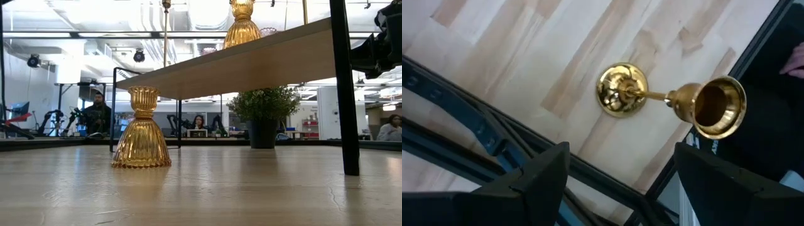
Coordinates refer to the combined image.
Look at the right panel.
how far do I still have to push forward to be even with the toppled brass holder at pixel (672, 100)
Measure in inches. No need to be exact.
1 inch
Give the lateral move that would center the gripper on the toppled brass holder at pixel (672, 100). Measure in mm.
33 millimetres to the right
